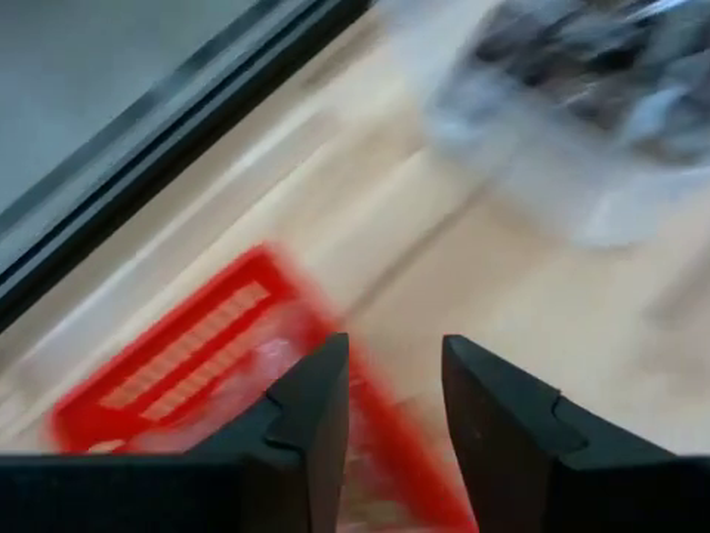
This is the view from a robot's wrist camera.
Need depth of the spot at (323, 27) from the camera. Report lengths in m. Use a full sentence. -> In camera coordinates, the spot at (323, 27) has a depth of 0.286 m.
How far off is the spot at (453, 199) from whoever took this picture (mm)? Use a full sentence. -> The estimated depth of the spot at (453, 199) from the camera is 241 mm.
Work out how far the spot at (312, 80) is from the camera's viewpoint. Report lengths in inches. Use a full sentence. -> The distance between the lens and the spot at (312, 80) is 11.3 in.
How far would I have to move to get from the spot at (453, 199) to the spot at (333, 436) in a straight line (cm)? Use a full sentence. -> Going straight from the spot at (453, 199) to the spot at (333, 436) covers 18.4 cm.
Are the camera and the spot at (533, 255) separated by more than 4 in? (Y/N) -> Y
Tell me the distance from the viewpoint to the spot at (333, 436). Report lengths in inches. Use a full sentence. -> The spot at (333, 436) lies at roughly 3.0 in from the camera.
